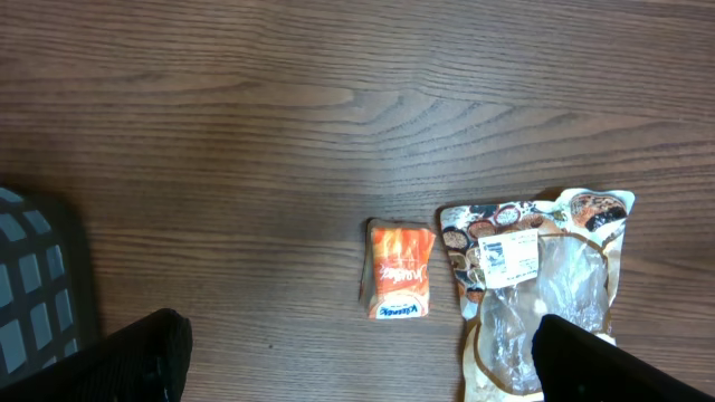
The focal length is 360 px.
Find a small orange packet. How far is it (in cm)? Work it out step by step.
Position in the image: (400, 284)
Opposite edges: (392, 318), (401, 222)
Size in the image = √((401 - 392)² + (318 - 222)²) = 96 px
Real size ≈ 7.5 cm
Distance = focal length · real size / size in the image = 360 · 7.5 / 96 = 28.1 cm
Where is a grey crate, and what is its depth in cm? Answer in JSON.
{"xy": [34, 278], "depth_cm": 22.6}
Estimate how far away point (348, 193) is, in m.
0.299
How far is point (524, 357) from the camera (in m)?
0.297
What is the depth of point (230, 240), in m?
0.298
